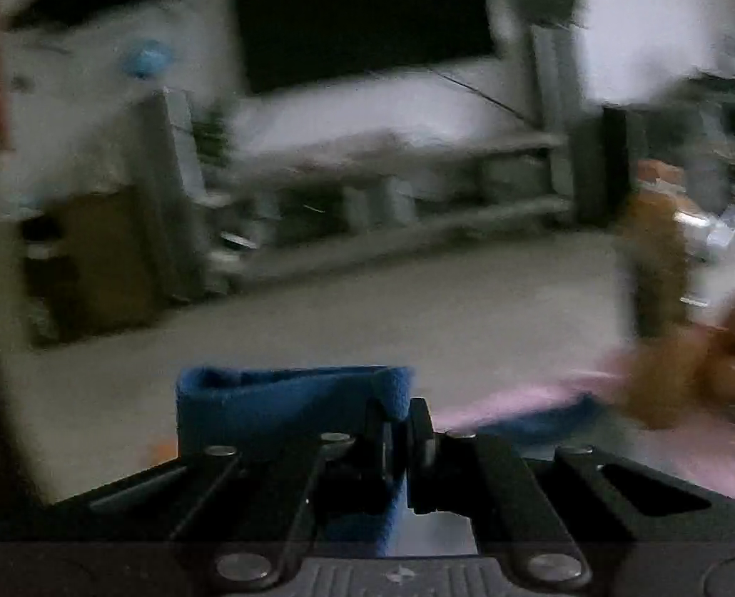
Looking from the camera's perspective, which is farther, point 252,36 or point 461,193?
point 461,193

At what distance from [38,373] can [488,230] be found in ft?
7.162

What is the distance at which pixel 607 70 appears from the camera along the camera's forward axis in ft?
7.470

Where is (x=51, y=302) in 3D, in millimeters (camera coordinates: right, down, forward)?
(-1459, 24, 2144)

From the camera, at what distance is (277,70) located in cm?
217.4

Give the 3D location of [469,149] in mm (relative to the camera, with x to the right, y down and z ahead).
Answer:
(445, -655, 2245)

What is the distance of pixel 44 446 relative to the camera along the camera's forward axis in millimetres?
1480

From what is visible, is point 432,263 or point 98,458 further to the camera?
point 432,263

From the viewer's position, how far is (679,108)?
1997 mm

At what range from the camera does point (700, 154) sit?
6.712ft

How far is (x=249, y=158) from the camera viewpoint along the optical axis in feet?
7.604

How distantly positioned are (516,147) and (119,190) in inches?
68.41

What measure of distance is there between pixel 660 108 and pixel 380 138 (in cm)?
128.6

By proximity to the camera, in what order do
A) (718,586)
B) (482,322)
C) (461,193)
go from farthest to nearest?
(461,193) > (482,322) > (718,586)

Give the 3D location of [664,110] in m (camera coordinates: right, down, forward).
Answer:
(1.317, -0.838, 2.001)

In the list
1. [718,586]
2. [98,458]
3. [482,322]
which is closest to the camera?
[718,586]

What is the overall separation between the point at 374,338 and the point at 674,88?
82.77 inches

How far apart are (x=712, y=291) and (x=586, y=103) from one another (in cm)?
111.1

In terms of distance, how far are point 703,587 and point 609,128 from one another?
2.511 metres

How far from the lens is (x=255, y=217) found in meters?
2.357

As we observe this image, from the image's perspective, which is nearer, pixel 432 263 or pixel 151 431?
pixel 151 431

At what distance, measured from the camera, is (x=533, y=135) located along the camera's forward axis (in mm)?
2207

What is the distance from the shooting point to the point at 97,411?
1.635 metres
